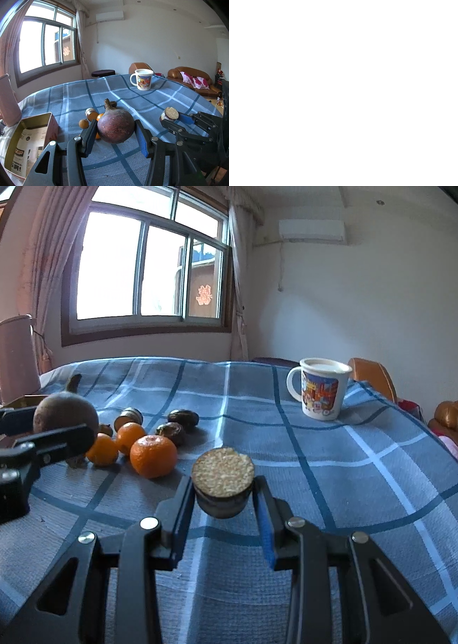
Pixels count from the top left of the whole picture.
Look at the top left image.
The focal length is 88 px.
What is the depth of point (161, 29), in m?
1.75
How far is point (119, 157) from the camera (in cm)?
14.2
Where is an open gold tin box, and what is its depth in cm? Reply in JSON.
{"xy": [47, 114], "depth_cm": 19.8}
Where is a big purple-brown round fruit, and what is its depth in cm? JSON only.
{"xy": [116, 126], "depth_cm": 9.2}
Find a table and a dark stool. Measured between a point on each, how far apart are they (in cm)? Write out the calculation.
Table: pixel (129, 157), depth ≈ 14.0 cm
Dark stool: pixel (103, 72), depth ≈ 210.1 cm
Difference in the image plane ≈ 81.6 cm
Depth difference = 210.1 - 14.0 = 196.1 cm
Distance = sqrt(difference in the image plane^2 + depth difference^2) = sqrt(81.6^2 + 196.1^2) = 212.4 cm
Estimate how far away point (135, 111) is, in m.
0.26
